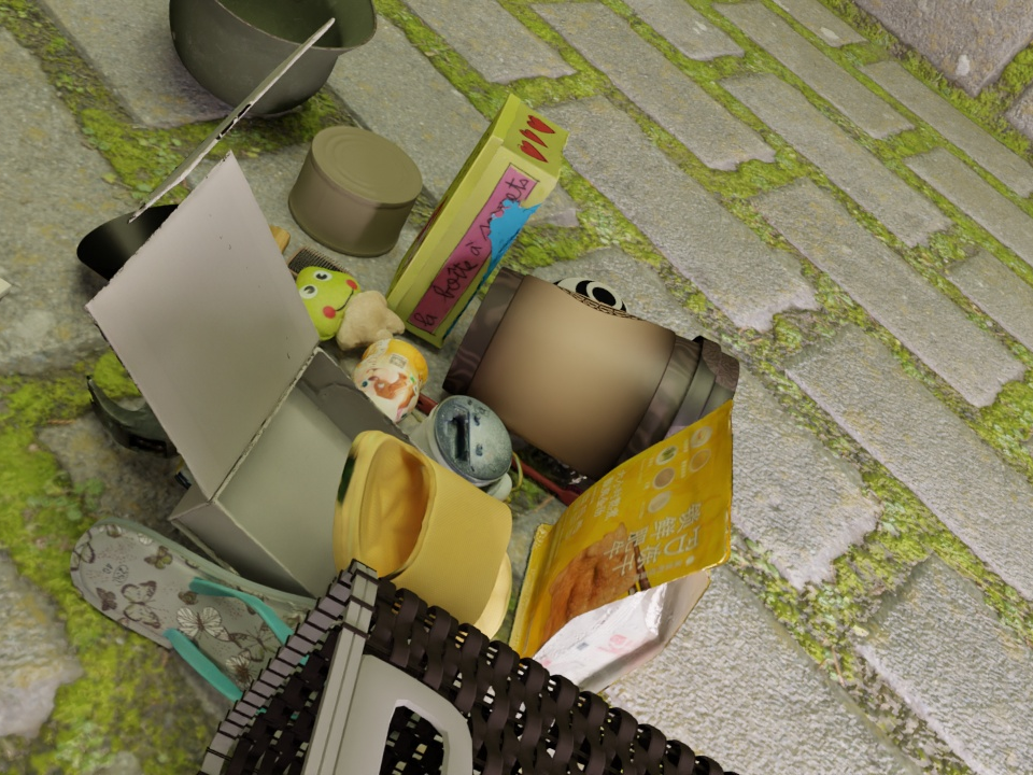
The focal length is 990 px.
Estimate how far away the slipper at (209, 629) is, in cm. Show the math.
Edges: (101, 521), (267, 665)
True size parallel to the image plane ≈ 14.4 cm
Size in the image = √((267 - 101)² + (665 - 521)²) = 220 px
Depth = focal length × true size / size in the image = 990 × 14.4 / 220 = 64.8 cm
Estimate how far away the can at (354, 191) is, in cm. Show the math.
Edges: (381, 135), (328, 248)
True size parallel to the image plane ≈ 13.2 cm
Size in the image = √((381 - 328)² + (248 - 135)²) = 125 px
Depth = focal length × true size / size in the image = 990 × 13.2 / 125 = 104.5 cm
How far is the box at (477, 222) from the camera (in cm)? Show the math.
Edges: (547, 121), (408, 331)
True size parallel to the image plane ≈ 24.2 cm
Size in the image = √((547 - 408)² + (331 - 121)²) = 252 px
Depth = focal length × true size / size in the image = 990 × 24.2 / 252 = 95.1 cm
